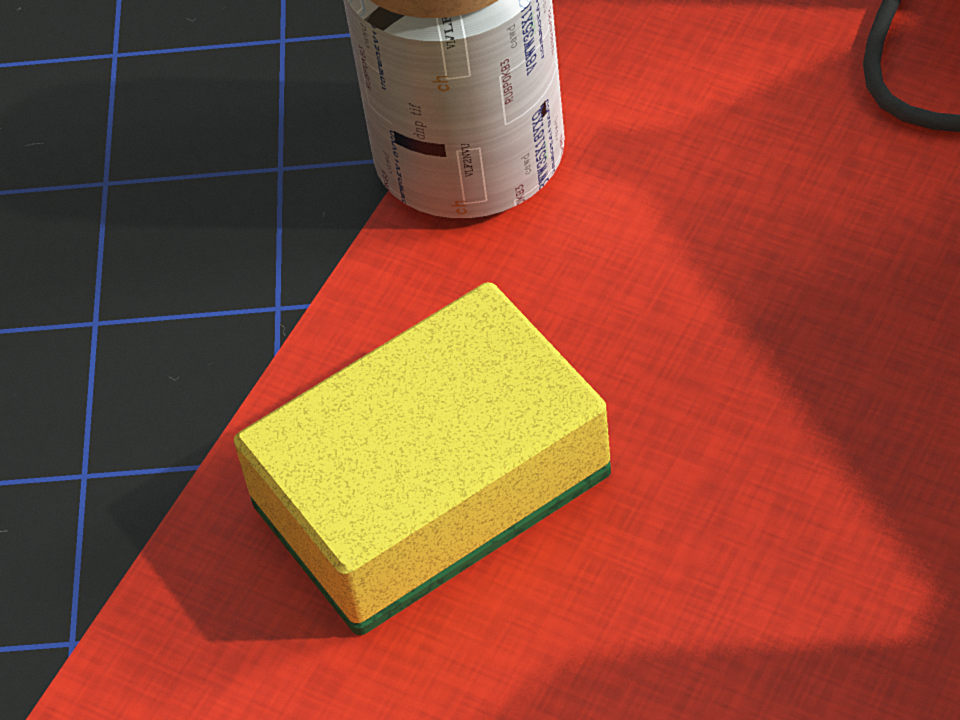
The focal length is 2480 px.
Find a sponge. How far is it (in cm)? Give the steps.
Pixel: (425, 456)
Edge pixels: (284, 544), (566, 361)
Span in the image = sqrt((566 - 284)^2 + (544 - 361)^2) = 336 px
Real span: about 9.9 cm
Distance from the camera = focal length * real span / span in the image = 2480 * 9.9 / 336 = 73.1 cm
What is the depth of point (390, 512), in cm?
69.8
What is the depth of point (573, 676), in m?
0.704
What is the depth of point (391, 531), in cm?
69.5
